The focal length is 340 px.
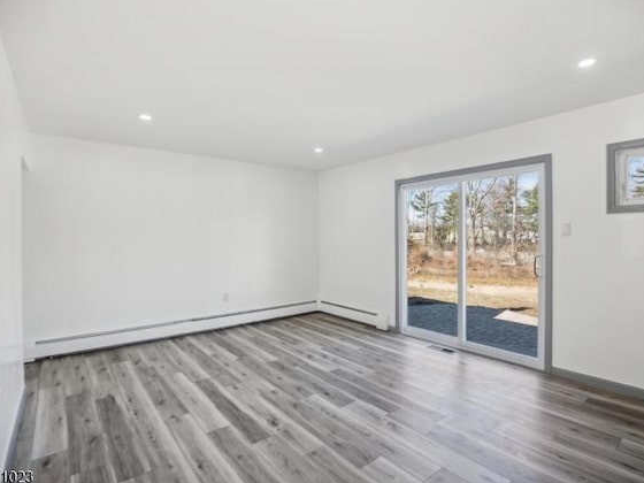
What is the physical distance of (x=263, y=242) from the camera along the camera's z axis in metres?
5.65

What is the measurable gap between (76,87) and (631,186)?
467 centimetres

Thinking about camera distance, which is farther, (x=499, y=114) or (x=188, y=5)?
(x=499, y=114)

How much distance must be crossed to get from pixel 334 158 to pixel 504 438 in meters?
4.06

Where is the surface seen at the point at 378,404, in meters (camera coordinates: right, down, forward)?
(0.47, 1.34, 2.78)

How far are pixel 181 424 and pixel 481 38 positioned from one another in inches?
129

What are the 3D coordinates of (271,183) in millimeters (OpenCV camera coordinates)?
(-823, -968, 5731)

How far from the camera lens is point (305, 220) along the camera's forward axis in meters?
6.15

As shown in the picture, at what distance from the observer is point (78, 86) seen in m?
2.76

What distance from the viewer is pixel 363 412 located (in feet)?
8.73

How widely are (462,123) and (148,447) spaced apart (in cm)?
389

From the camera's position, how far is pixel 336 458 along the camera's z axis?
83.6 inches

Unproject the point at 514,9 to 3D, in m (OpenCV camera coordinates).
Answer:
(1.01, -1.21, 1.73)

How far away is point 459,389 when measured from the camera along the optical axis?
301 cm

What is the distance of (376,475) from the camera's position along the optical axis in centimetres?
195

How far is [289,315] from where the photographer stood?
5.88m

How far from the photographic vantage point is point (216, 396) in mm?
3003

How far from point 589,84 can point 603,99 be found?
46cm

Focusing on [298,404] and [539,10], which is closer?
[539,10]

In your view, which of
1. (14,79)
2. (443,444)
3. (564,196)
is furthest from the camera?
(564,196)

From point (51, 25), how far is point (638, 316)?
15.2 ft

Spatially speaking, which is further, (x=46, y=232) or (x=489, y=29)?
(x=46, y=232)

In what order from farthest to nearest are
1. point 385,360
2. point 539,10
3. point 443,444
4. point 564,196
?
1. point 385,360
2. point 564,196
3. point 443,444
4. point 539,10
